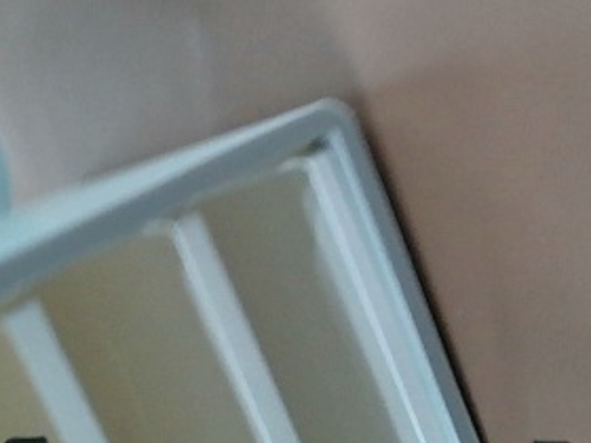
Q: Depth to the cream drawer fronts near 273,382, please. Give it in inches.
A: Looks like 12.6 inches.
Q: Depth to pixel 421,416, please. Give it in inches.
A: Looks like 14.2 inches.
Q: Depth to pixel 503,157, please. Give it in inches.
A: Looks like 11.8 inches.
